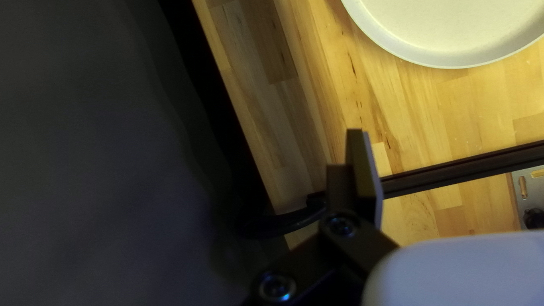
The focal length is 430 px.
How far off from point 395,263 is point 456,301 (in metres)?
0.012

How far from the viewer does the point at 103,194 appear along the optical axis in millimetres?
430

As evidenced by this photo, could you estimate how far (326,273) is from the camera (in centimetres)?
9.7

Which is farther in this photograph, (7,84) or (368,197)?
(7,84)

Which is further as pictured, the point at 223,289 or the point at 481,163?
the point at 223,289

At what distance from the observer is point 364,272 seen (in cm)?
9.0

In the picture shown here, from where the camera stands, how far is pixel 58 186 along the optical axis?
385 mm

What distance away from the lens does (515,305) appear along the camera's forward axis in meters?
0.063

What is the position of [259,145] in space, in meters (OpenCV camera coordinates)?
(-0.014, -0.009, 0.505)

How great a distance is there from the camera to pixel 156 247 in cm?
48.2

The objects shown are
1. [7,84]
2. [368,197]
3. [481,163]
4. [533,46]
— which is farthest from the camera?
[481,163]

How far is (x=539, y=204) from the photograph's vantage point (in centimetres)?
45.9

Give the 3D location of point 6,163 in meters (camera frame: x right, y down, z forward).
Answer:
(-0.201, 0.008, 0.345)

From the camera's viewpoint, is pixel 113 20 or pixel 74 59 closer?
pixel 74 59

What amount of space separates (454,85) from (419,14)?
0.278ft

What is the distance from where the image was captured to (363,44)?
438 mm

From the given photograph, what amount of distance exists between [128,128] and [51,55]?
108 millimetres

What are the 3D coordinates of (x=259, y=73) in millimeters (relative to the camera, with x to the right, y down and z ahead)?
(-13, -88, 472)

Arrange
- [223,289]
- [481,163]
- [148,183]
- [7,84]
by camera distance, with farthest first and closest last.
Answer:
[223,289]
[148,183]
[481,163]
[7,84]

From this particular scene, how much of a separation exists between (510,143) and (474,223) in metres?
0.106

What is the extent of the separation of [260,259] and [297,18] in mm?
399

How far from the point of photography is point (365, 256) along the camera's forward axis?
9.2cm

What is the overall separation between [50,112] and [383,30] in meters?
0.323
